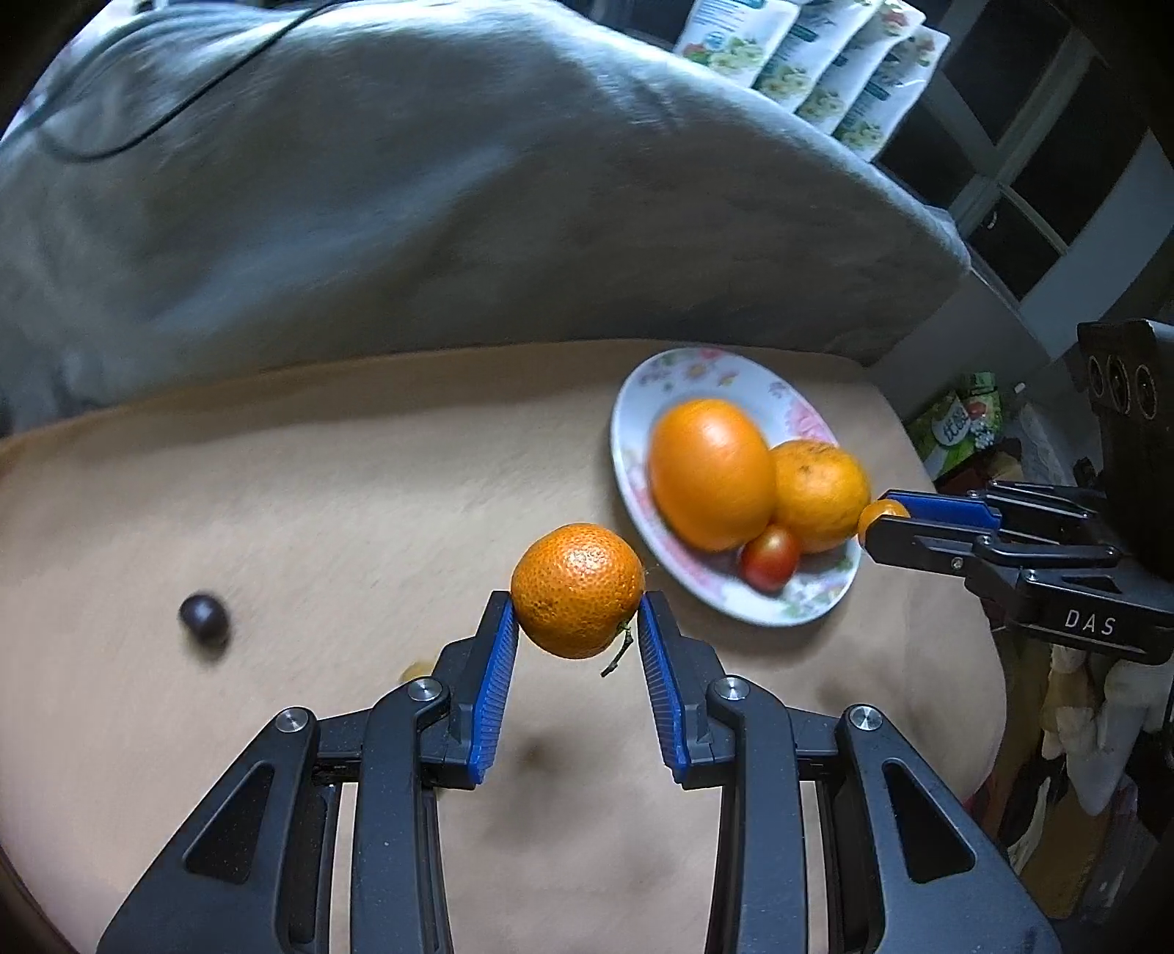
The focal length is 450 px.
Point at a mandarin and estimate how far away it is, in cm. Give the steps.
Position in the image: (577, 589)
Edge pixels: (553, 655), (603, 528)
Apparent span = √((603 − 553)² + (655 − 528)²) = 136 px
True span ≈ 3.5 cm
Depth = focal length × true span ÷ apparent span = 450 × 3.5 ÷ 136 = 11.6 cm
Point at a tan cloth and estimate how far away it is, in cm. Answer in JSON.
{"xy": [330, 500], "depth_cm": 17.6}
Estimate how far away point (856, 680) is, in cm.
21.7
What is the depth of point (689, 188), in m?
0.162
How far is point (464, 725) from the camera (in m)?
0.071
